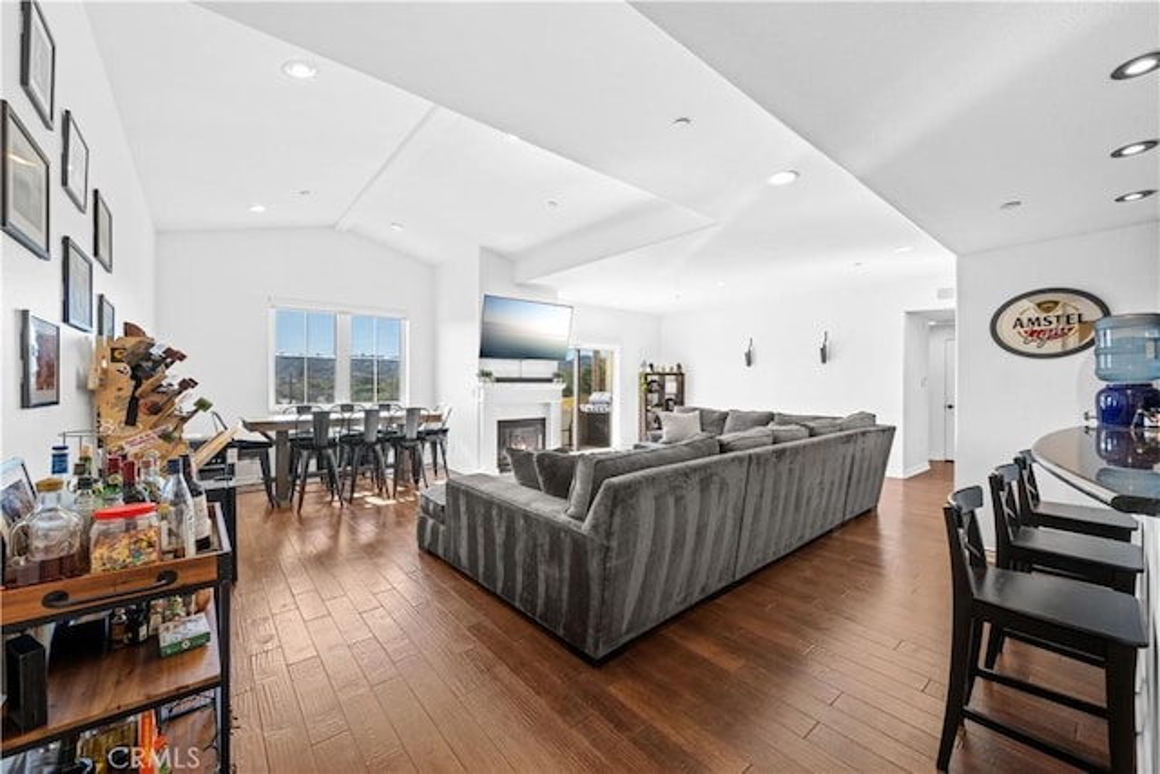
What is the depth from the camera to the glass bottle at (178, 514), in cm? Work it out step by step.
Opposite edges: (176, 457), (180, 558)
Physical span parallel to the image plane ≈ 24.7 cm
Span in pixels = sqrt((180 - 176)^2 + (558 - 457)^2) = 101 px
Focal length ≈ 490 px
Depth = focal length * physical span / span in pixels = 490 * 24.7 / 101 = 119.8 cm
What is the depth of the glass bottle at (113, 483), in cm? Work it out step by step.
Opposite edges: (111, 454), (112, 506)
Physical span parallel to the image plane ≈ 13.7 cm
Span in pixels = sqrt((112 - 111)^2 + (506 - 454)^2) = 52 px
Depth = focal length * physical span / span in pixels = 490 * 13.7 / 52 = 129.1 cm
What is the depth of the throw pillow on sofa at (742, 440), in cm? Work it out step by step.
Opposite edges: (719, 445), (773, 435)
Physical span parallel to the image plane ≈ 34.9 cm
Span in pixels = sqrt((773 - 719)^2 + (445 - 435)^2) = 55 px
Depth = focal length * physical span / span in pixels = 490 * 34.9 / 55 = 310.9 cm
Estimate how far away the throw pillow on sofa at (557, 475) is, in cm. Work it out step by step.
Opposite edges: (557, 451), (557, 497)
Physical span parallel to the image plane ≈ 25.0 cm
Span in pixels = 497 - 451 = 46 px
Depth = focal length * physical span / span in pixels = 490 * 25.0 / 46 = 266.3 cm
